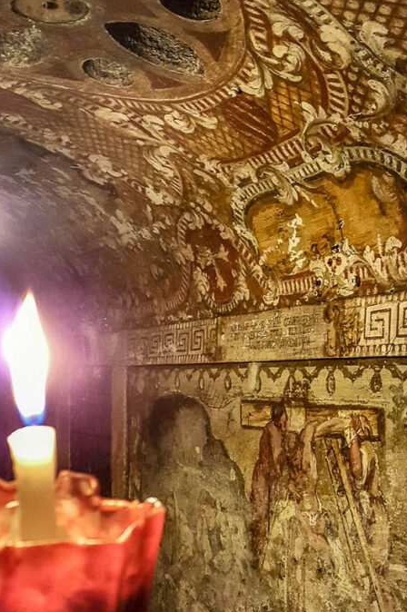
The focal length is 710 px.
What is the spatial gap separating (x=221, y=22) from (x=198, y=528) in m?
3.47

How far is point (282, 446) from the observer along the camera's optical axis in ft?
13.8

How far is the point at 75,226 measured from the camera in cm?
602

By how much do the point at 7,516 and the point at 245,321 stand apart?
3856 millimetres

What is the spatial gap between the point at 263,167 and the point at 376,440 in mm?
1579

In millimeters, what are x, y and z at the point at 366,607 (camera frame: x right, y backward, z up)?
(838, -3567, -1553)

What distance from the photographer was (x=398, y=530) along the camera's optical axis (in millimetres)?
3388

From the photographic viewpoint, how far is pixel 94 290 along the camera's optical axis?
6.59 m

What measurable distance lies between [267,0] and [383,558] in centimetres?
263

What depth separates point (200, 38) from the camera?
3244 millimetres

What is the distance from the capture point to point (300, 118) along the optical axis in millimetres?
3402

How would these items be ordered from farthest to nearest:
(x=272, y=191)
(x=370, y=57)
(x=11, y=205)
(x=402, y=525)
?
1. (x=11, y=205)
2. (x=272, y=191)
3. (x=402, y=525)
4. (x=370, y=57)

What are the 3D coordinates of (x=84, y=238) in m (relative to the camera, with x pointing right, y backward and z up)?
(-1.01, -6.07, 0.57)

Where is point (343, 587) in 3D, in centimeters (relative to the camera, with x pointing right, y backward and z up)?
(75, -373, -151)

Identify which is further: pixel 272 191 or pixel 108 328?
pixel 108 328

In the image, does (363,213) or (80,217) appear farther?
(80,217)

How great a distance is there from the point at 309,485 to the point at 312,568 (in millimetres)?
475

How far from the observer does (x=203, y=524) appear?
198 inches

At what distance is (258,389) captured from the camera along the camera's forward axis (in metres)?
4.45

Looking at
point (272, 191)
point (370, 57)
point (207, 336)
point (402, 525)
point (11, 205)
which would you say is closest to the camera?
point (370, 57)

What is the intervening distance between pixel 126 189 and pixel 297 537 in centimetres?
261

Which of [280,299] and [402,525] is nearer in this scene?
[402,525]

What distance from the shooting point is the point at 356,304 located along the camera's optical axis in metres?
3.67
